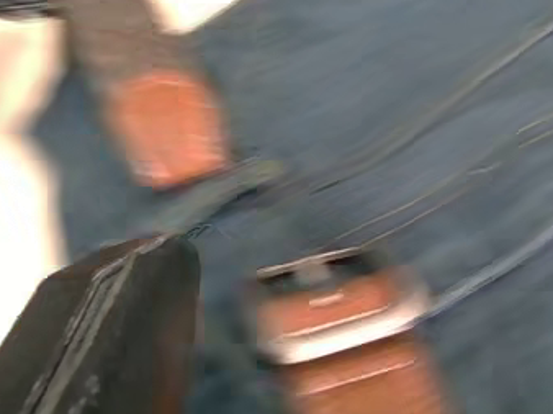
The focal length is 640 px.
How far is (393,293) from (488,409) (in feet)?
0.123

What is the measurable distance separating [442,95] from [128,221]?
0.380ft

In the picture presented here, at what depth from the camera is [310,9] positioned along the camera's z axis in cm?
28.0

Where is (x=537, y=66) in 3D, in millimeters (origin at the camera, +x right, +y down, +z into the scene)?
(90, -49, 211)

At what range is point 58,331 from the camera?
68mm

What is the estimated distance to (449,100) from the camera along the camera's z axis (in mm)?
217

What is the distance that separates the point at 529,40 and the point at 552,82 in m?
0.027

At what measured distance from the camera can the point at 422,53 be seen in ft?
0.774

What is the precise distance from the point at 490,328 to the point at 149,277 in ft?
0.338

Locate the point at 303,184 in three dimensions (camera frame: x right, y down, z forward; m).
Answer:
(0.009, -0.008, 0.210)

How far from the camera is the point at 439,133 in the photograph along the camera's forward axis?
0.207 m

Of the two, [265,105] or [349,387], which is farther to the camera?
[265,105]

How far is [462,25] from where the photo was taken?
0.240m

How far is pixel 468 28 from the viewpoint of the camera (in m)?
0.237

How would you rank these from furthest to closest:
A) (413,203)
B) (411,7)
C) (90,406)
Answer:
(411,7), (413,203), (90,406)

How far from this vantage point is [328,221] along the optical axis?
0.195m

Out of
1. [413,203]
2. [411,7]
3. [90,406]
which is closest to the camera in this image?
[90,406]

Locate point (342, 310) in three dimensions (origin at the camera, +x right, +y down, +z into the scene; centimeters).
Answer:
(1.7, 2.6, 16.0)

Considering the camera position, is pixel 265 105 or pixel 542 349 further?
pixel 265 105

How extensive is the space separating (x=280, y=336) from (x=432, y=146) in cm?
8.5

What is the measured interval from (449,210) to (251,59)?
120mm

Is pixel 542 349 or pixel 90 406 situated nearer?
pixel 90 406

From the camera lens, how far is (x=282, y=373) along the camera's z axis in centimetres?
15.6
